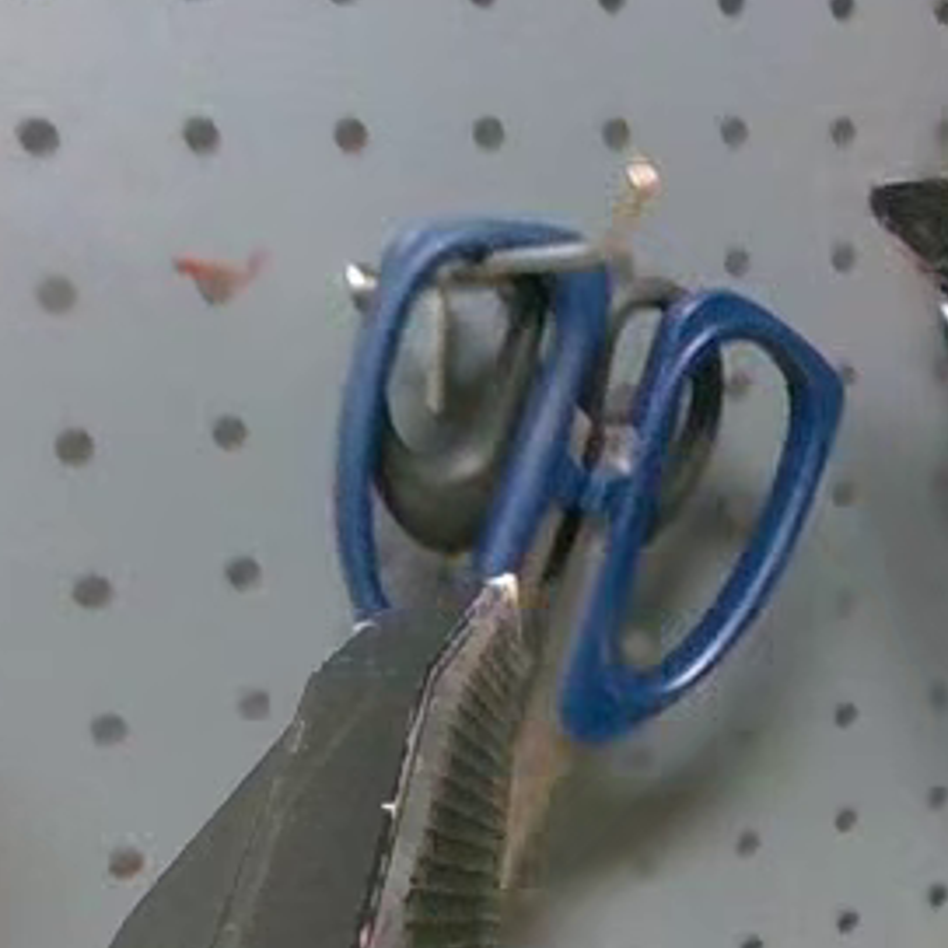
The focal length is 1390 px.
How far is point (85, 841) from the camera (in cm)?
24.6
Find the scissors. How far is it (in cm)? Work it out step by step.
Pixel: (540, 477)
Edges: (343, 395), (783, 565)
Span in pixels = √((783 - 343)² + (565 - 395)²) = 472 px
Actual span ≈ 8.1 cm
Distance = focal length × actual span / span in pixels = 1390 × 8.1 / 472 = 23.9 cm
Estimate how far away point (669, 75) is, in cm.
26.3
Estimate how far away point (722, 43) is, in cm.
26.6
